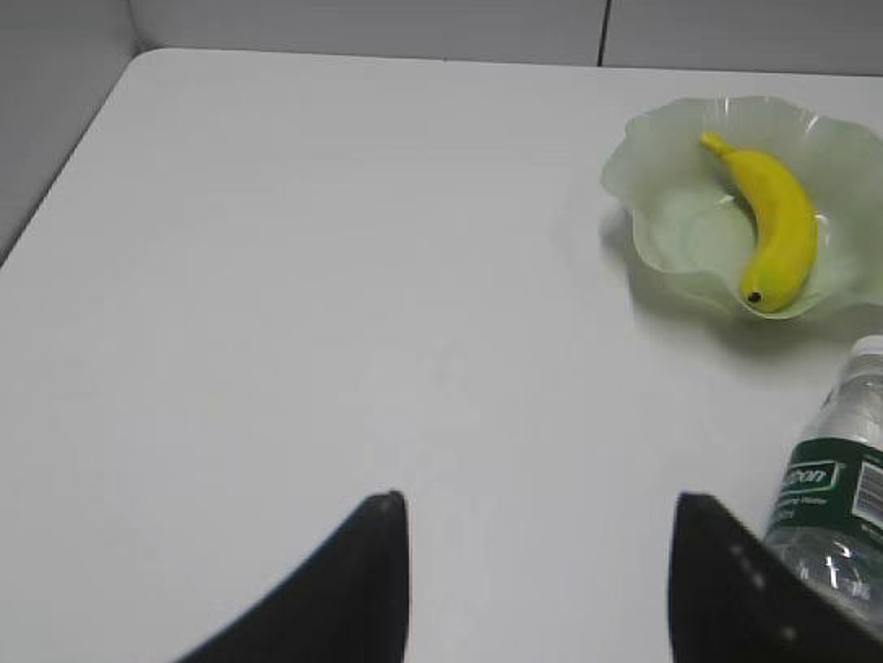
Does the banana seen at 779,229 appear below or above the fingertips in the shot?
Above
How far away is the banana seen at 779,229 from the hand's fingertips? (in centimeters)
42.6 cm
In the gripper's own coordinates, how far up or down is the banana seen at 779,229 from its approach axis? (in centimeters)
Down 4.2 cm
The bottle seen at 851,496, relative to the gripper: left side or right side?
Right
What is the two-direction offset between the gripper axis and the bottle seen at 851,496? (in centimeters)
Right 14.1 cm / down 11.6 cm
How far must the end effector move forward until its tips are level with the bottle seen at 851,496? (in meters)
0.205 m
